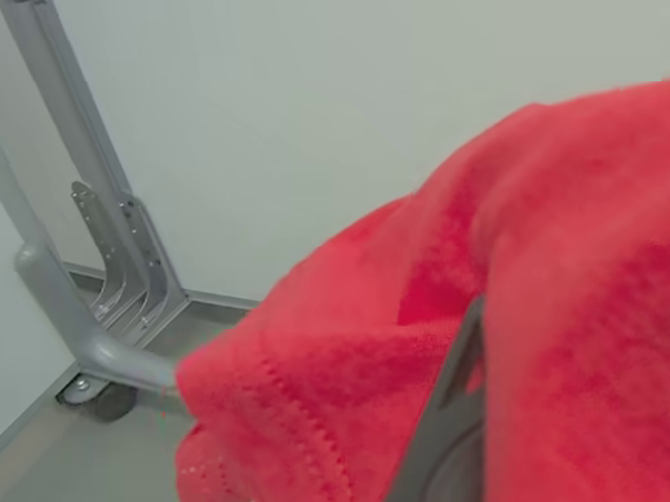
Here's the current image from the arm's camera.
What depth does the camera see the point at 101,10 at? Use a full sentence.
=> The camera is separated from the point at 101,10 by 74.2 centimeters.
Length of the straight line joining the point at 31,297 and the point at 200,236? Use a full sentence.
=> Going straight from the point at 31,297 to the point at 200,236 covers 20.2 centimeters.
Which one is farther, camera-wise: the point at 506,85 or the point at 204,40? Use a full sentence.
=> Of the point at 506,85 and the point at 204,40, the more remote from the camera is the point at 204,40.
